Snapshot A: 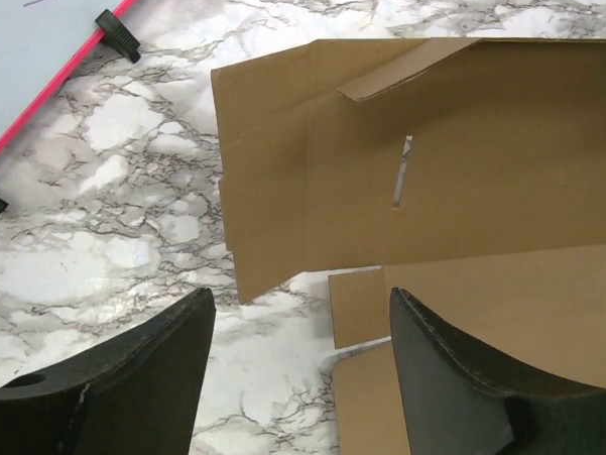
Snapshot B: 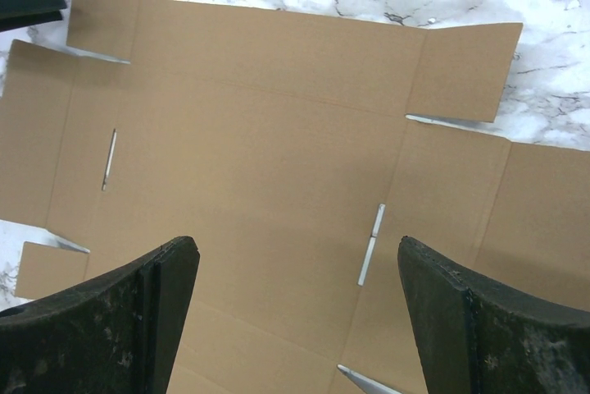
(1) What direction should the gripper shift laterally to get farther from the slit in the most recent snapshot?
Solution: right
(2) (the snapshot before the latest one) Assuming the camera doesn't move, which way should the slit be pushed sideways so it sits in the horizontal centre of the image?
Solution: left
